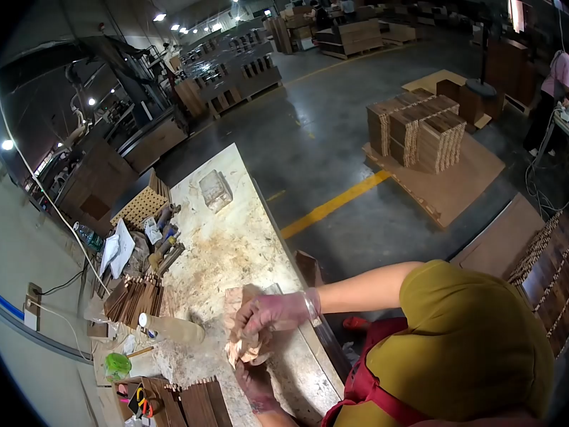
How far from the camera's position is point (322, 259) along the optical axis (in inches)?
63.15

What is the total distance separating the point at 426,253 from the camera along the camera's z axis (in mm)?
1275

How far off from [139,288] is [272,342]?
0.582 metres

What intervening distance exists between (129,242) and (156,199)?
12.18 inches

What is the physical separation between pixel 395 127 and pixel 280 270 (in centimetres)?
146.3

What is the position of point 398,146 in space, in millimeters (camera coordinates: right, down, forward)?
(934, -550, 1569)

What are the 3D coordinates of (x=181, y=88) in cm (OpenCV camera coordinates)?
(-288.9, -336.4, 479.4)

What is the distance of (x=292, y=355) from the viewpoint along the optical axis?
0.476m

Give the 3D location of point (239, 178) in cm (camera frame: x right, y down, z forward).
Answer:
(-20.8, -16.1, 98.2)

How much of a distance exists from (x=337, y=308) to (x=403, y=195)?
4.982ft

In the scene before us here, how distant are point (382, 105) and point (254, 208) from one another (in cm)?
143.0

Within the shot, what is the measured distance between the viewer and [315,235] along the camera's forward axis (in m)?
1.688

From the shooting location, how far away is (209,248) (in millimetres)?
822

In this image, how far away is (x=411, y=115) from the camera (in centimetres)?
137.8

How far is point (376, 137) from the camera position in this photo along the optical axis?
169.9 centimetres

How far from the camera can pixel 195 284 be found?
2.483 ft

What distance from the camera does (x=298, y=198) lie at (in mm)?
1925
